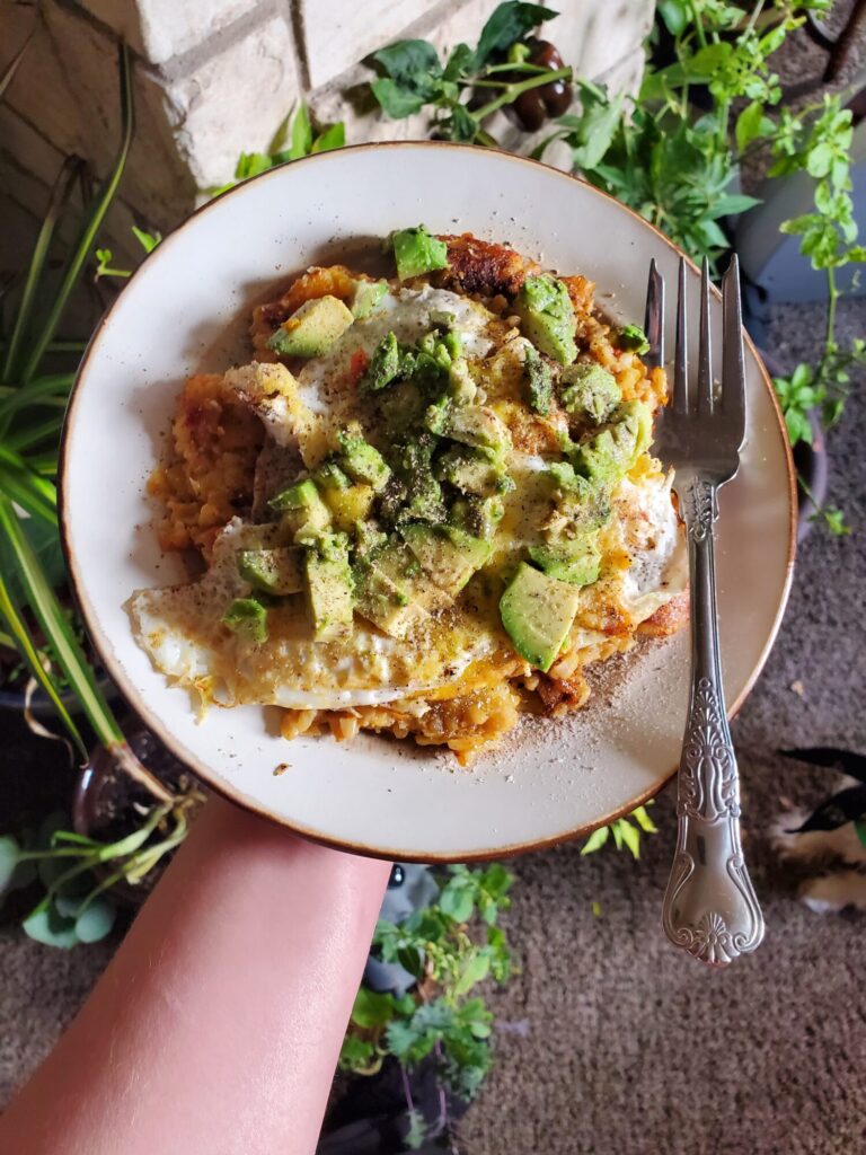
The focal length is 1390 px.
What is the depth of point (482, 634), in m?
0.397
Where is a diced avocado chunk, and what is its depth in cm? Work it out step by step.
Position in the image: (538, 615)
Opposite edges: (531, 566), (542, 671)
Size in pixels = sqrt((542 - 531)^2 + (671 - 566)^2) = 106 px
Actual size ≈ 3.0 cm
Depth = focal length * actual size / size in pixels = 1390 * 3.0 / 106 = 39.3 cm
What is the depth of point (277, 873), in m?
0.414
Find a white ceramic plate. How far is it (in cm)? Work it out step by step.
Position in the image: (206, 333)
Opposite edges: (224, 200), (576, 829)
Size in pixels = sqrt((576 - 224)^2 + (829 - 200)^2) = 721 px
Actual size ≈ 21.2 cm
Depth = focal length * actual size / size in pixels = 1390 * 21.2 / 721 = 40.9 cm
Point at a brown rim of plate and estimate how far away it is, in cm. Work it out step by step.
Position in the image: (185, 754)
Opposite edges: (306, 158), (468, 857)
Size in pixels = sqrt((468 - 306)^2 + (857 - 158)^2) = 718 px
Actual size ≈ 20.2 cm
Depth = focal length * actual size / size in pixels = 1390 * 20.2 / 718 = 39.1 cm
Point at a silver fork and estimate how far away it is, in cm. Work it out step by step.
Position in the image: (705, 758)
Opposite edges: (705, 261), (710, 960)
Size in pixels = sqrt((710 - 705)^2 + (960 - 261)^2) = 699 px
Actual size ≈ 19.6 cm
Depth = focal length * actual size / size in pixels = 1390 * 19.6 / 699 = 39.0 cm
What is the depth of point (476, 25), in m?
0.491
